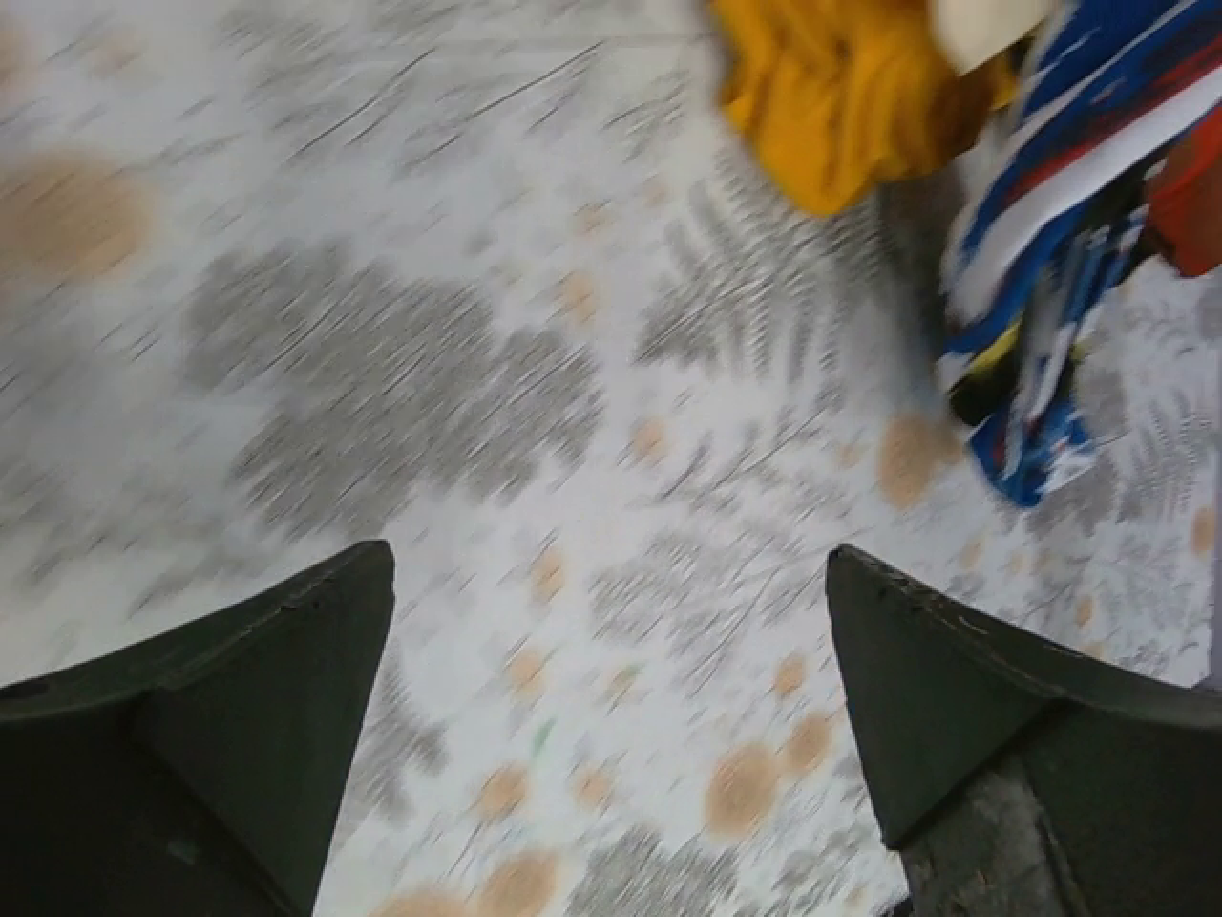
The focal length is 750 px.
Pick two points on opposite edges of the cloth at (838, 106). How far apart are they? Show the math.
Physical span ~ 10.8 cm
Opposite edges: (724, 106), (991, 106)
Span in the image = 991 - 724 = 267 px
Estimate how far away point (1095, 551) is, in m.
0.474
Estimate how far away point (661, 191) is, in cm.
27.2
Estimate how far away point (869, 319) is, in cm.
33.9
